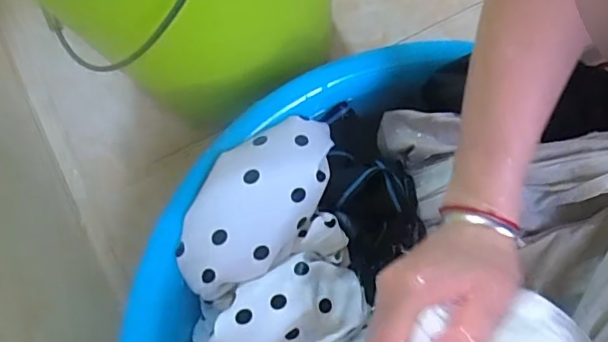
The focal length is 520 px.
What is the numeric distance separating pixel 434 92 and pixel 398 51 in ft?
0.17

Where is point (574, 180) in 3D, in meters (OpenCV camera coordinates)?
(0.203, 0.007, 0.358)

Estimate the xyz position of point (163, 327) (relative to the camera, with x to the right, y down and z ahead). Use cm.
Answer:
(-10.7, 12.4, 43.3)

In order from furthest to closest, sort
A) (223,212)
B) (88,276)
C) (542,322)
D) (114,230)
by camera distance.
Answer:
(114,230) → (88,276) → (223,212) → (542,322)

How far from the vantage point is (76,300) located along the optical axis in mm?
519

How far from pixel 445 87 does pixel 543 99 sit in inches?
4.66

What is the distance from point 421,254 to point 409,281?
0.106 feet

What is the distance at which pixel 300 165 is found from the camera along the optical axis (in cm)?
41.9

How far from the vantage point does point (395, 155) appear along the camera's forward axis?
0.45 m

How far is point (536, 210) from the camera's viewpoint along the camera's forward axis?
39.8 cm

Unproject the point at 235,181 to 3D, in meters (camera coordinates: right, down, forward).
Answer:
(-0.049, 0.008, 0.410)

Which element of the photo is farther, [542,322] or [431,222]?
[431,222]

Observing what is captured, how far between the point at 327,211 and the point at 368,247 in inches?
1.76

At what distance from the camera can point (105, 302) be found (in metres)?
0.56

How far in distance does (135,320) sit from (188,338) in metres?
0.04

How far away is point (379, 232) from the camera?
41.5 cm

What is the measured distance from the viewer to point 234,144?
446mm

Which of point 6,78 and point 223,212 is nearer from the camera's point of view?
point 223,212

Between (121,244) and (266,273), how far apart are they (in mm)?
258

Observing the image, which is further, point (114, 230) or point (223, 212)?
point (114, 230)

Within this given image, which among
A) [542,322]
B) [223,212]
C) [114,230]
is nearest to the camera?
[542,322]

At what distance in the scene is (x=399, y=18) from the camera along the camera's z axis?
65.6 cm

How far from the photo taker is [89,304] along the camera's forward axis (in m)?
0.53
